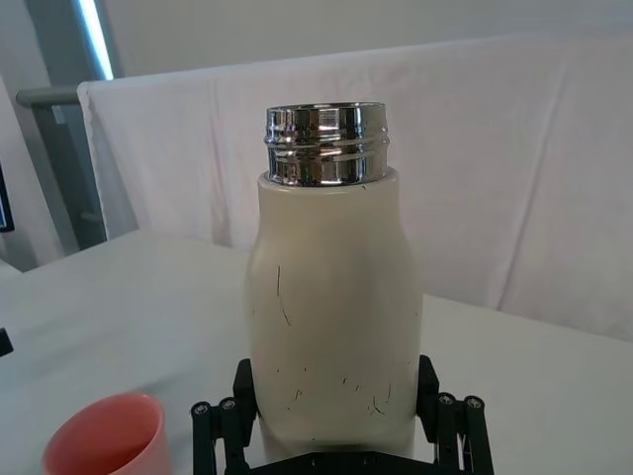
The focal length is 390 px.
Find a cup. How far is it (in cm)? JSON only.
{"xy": [103, 435], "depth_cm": 26.4}
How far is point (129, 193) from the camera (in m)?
0.938
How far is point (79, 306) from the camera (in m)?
0.555
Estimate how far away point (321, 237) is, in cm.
11.4
